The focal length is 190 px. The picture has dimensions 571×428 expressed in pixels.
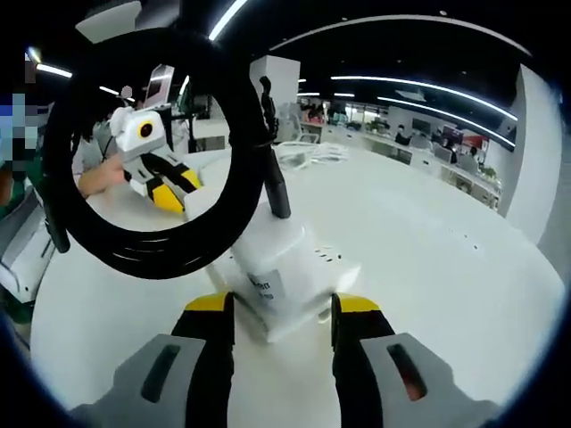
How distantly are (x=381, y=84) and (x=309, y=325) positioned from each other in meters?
5.568

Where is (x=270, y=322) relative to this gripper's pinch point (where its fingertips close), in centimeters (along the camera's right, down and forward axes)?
(-1.9, 1.0, -2.8)

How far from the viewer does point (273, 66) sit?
358.4 cm

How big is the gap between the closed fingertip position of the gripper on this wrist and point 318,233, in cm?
9.8

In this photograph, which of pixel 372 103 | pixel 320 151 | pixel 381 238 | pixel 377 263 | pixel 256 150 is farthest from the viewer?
pixel 372 103

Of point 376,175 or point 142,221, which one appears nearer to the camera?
point 142,221

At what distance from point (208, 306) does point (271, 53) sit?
5355 millimetres

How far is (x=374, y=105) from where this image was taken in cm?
415.1

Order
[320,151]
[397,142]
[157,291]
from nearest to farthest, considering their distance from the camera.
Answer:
1. [157,291]
2. [320,151]
3. [397,142]

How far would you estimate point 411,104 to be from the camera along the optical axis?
352.6cm

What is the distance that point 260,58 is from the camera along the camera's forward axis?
3.605 m

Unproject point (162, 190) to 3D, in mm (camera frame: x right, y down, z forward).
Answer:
(-157, -31, 208)

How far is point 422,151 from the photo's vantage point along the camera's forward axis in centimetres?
197.4

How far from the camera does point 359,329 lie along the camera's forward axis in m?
0.069

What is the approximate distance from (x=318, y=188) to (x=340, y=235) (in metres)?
0.146

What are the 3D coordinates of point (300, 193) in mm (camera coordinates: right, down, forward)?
(27, -35, 316)

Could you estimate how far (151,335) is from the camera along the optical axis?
0.316 ft

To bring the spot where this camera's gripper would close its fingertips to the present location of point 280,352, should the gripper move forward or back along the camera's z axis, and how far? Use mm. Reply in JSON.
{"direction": "back", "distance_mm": 30}

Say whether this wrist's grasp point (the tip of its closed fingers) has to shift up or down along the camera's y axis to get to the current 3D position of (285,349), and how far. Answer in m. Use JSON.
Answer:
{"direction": "down", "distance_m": 0.033}

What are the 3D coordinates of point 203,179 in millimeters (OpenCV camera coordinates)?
(-156, -67, 343)

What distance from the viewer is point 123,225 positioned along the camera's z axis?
7.74 inches

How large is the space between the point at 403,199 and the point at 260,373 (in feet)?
1.284

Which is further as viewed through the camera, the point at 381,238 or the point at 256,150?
the point at 381,238

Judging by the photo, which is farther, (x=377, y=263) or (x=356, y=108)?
(x=356, y=108)

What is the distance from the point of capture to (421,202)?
33.8 cm

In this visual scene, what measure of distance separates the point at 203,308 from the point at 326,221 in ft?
0.615

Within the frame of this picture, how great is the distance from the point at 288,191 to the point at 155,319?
26.7cm
